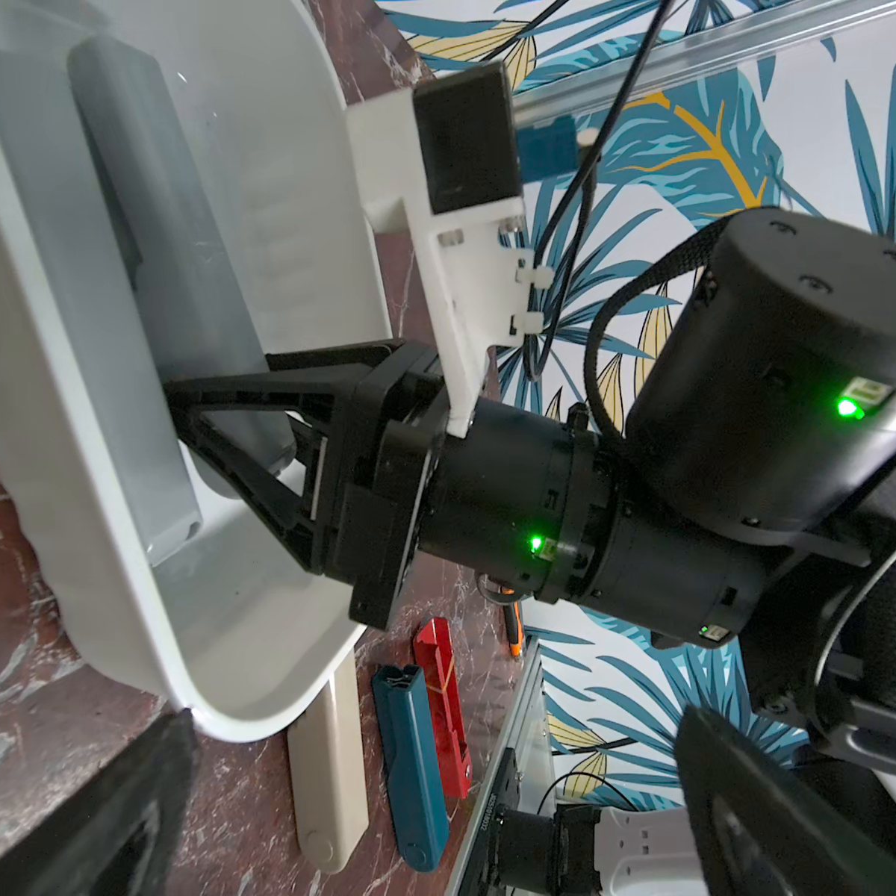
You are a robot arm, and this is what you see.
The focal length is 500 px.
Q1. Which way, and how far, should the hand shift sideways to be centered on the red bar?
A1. Approximately 13 millimetres right.

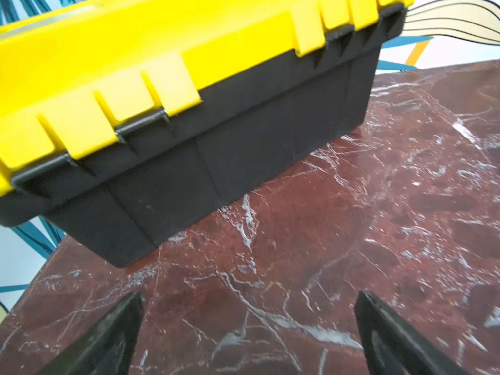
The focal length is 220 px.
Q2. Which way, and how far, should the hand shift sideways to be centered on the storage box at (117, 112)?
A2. Approximately 73 millimetres left.

